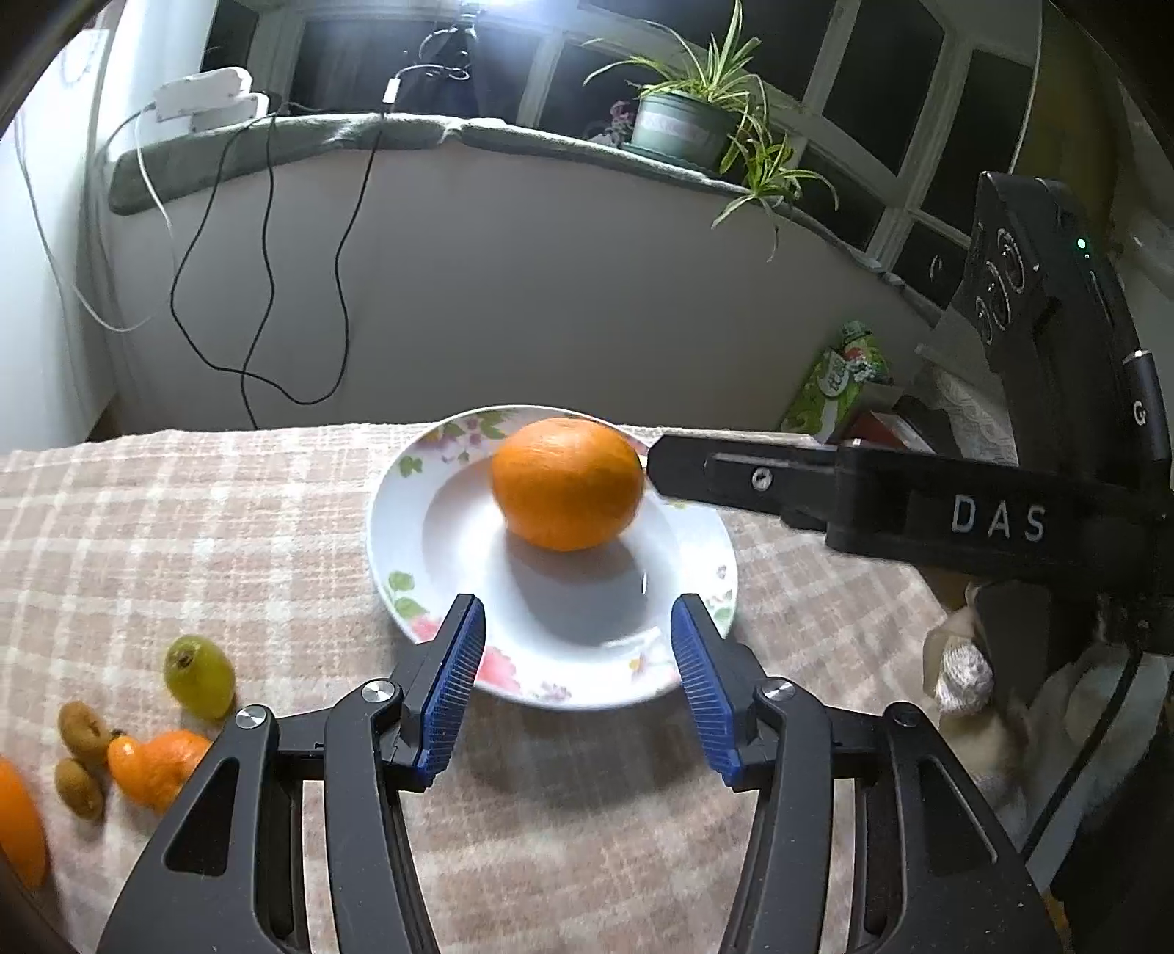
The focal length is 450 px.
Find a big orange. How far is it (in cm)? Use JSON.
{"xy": [569, 478], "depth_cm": 18.8}
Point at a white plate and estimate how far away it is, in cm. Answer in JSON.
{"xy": [577, 627], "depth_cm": 20.2}
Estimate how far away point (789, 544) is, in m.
0.29
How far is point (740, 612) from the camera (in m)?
0.24
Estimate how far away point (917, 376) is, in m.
0.92
